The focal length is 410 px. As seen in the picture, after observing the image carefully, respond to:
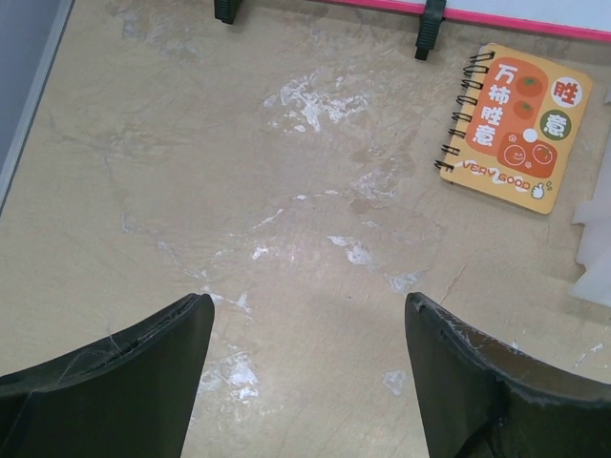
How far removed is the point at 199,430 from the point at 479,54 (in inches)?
13.35

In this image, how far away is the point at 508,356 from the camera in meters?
0.085

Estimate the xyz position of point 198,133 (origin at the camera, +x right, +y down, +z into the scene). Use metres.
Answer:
(-0.083, -0.075, 0.325)

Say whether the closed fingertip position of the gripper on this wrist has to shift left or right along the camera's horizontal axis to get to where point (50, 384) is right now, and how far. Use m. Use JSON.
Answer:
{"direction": "left", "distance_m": 0.042}

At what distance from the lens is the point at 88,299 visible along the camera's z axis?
1.069ft

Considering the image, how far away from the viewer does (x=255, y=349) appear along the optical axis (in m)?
0.301

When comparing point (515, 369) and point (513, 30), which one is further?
point (513, 30)

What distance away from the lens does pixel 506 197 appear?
27.1 cm

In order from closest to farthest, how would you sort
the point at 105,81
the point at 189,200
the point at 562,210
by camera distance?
the point at 562,210, the point at 189,200, the point at 105,81

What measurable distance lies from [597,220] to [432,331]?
20.5 centimetres

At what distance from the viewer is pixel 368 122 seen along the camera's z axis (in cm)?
30.4

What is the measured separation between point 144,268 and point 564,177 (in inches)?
12.42

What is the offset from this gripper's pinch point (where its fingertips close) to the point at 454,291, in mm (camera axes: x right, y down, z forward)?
(105, 17, 134)

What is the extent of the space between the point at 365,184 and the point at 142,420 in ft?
0.769

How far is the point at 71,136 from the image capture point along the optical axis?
343 millimetres

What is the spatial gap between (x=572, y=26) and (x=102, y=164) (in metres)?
0.351

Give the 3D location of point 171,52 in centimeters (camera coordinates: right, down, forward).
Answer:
(-10.7, -14.2, 33.6)

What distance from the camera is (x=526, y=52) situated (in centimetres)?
28.7

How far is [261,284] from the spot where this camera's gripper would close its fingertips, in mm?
161

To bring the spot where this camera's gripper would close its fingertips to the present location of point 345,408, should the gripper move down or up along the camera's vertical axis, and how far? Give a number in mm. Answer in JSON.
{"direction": "down", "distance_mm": 100}

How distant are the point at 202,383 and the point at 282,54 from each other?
0.839 feet

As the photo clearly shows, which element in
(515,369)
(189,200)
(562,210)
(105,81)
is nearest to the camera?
(515,369)

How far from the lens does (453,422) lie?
0.299 ft

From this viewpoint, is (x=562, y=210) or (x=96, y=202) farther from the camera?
(x=96, y=202)

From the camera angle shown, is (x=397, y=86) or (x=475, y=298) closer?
(x=475, y=298)

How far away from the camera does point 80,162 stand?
33.9 cm

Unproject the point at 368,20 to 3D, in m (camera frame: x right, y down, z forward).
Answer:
(0.048, -0.160, 0.312)
